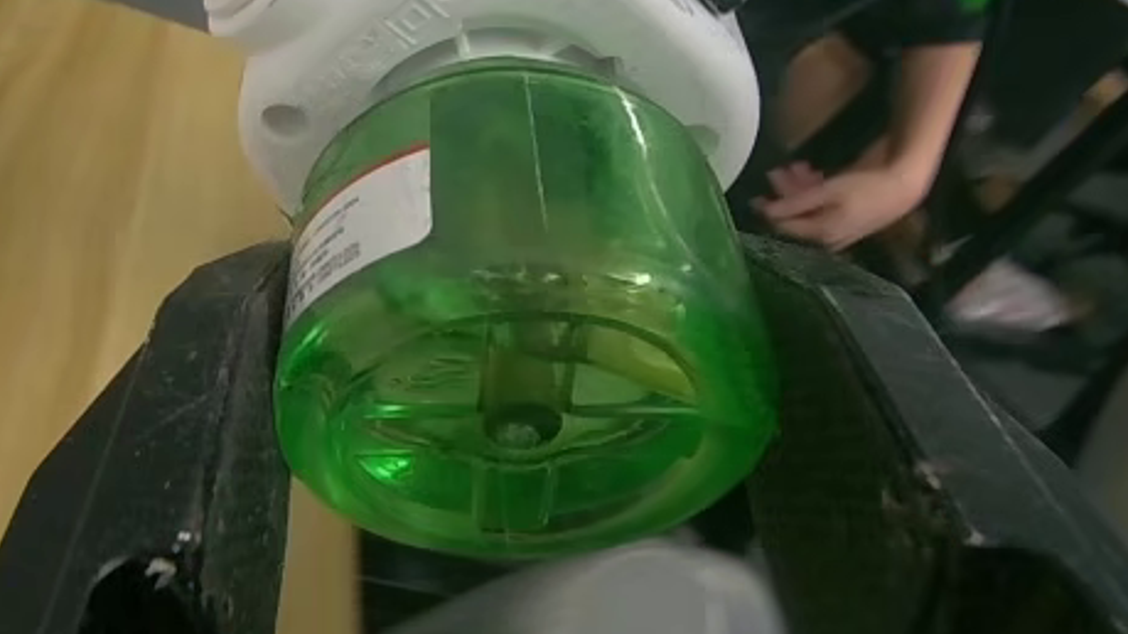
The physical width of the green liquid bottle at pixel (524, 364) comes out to 1.5 inches.
